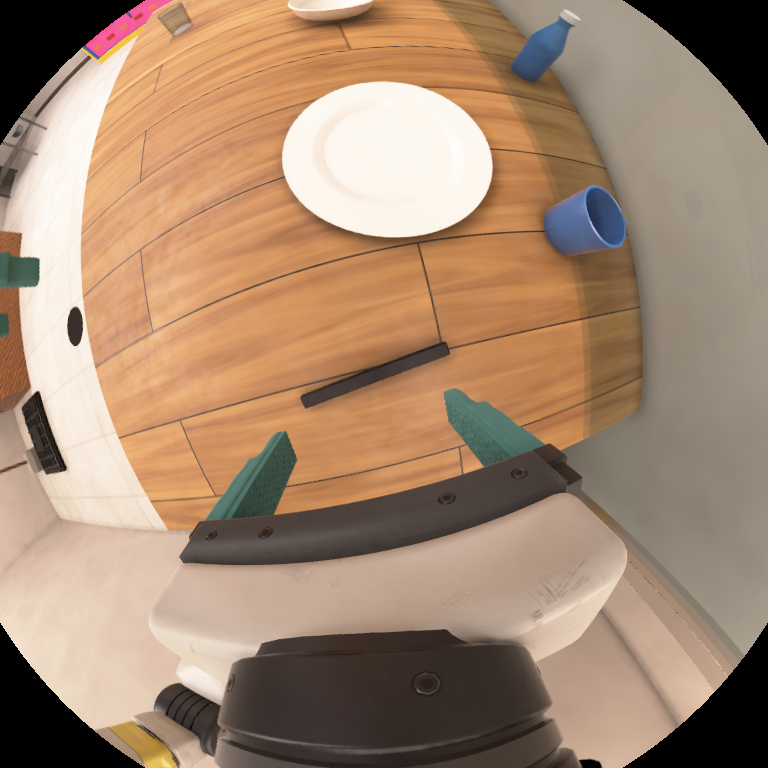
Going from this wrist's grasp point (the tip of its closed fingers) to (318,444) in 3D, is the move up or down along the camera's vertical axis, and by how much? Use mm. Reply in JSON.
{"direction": "down", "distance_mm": 46}

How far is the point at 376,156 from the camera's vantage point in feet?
0.810

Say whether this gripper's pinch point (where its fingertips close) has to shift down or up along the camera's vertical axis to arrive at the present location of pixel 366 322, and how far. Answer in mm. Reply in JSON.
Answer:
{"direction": "up", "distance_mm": 99}

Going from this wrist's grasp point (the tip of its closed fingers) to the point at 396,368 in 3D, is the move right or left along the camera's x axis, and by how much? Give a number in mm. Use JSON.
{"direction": "right", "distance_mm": 25}

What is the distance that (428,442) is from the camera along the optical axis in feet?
1.115

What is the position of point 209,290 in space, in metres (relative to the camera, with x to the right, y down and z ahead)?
(-0.215, -0.115, 0.275)

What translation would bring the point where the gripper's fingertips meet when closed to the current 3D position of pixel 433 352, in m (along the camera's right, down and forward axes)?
(0.067, -0.065, 0.119)

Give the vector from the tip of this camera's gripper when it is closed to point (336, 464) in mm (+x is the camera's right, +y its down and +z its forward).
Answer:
(-50, 74, 155)

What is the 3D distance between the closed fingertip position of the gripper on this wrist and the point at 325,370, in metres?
0.146

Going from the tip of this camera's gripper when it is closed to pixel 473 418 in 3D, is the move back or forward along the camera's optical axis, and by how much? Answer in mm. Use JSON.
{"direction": "back", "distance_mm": 54}

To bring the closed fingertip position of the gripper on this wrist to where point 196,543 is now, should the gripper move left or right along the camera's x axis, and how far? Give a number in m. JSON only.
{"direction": "left", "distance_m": 0.046}

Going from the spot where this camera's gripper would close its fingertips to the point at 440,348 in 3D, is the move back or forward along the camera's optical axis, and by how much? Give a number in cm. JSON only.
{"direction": "forward", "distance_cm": 11.9}

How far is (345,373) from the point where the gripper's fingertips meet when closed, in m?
0.139

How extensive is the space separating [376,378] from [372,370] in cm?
1.0

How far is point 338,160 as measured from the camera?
245 millimetres

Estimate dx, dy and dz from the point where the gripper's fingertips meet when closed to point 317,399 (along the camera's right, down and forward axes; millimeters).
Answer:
(-65, -12, 122)

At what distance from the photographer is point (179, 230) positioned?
0.249 m

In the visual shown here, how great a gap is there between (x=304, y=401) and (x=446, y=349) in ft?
0.568

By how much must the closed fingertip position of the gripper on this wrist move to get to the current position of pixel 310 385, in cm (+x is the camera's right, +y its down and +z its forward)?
(-7.5, -2.8, 12.9)
